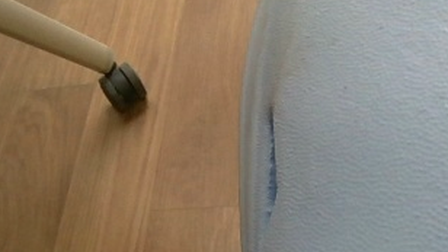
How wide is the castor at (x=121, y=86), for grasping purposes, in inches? about 1.8 in
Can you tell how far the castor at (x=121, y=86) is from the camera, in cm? about 69.3 cm
